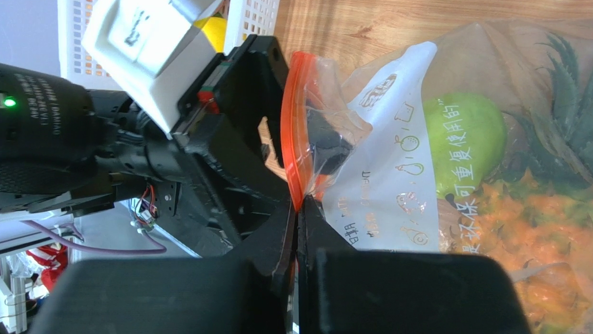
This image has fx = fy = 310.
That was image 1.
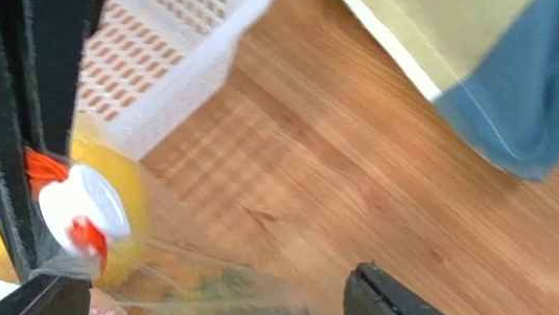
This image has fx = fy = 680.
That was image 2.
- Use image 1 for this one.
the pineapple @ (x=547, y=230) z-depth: 239 millimetres
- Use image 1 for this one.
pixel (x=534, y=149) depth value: 237 millimetres
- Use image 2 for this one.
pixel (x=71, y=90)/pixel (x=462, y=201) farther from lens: pixel (x=462, y=201)
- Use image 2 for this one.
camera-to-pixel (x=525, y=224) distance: 427 millimetres
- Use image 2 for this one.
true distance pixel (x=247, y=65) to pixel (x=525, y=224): 216 millimetres
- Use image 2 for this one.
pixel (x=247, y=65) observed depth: 494 millimetres
